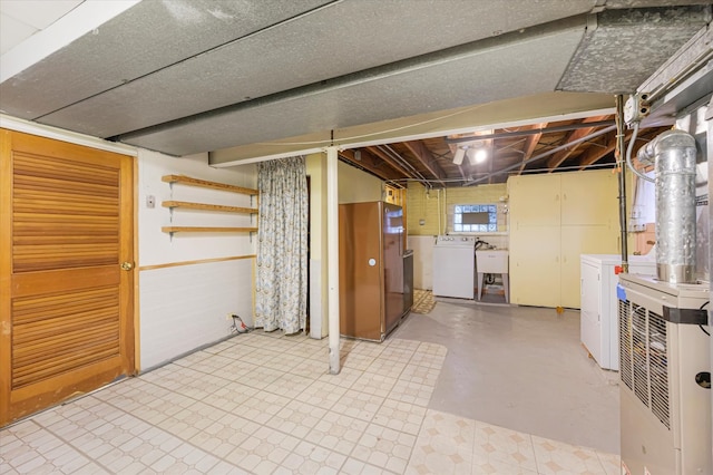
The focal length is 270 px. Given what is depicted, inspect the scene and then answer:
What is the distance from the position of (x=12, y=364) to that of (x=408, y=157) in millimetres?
4626

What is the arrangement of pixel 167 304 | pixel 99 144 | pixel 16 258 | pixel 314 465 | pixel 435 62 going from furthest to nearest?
pixel 167 304 → pixel 99 144 → pixel 16 258 → pixel 314 465 → pixel 435 62

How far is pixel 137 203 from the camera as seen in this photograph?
2.63 meters

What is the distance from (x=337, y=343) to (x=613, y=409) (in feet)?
7.12

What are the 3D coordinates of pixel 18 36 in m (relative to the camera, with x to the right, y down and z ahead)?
(-1.74, -1.03, 1.40)

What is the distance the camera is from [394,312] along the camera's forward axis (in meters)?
3.71

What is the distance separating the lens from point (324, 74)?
1.44 m

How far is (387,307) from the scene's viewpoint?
344 cm

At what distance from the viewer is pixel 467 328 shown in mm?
3766

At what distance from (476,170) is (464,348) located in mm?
3402

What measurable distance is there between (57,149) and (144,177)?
0.60m

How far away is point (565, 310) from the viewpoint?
4.48m

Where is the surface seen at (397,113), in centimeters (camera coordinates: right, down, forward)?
(28, -87, 190)

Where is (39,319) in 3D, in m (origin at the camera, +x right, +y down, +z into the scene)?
(-2.42, 0.63, 2.08)

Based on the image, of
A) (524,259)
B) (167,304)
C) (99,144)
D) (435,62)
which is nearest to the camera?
(435,62)

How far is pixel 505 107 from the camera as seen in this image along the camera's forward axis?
6.98 ft

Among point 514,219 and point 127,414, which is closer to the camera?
point 127,414

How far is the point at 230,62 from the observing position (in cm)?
134

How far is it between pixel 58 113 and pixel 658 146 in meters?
3.48

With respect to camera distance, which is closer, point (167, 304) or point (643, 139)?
point (167, 304)

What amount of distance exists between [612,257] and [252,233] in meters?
4.22

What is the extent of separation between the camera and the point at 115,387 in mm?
2400

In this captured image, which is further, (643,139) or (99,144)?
(643,139)
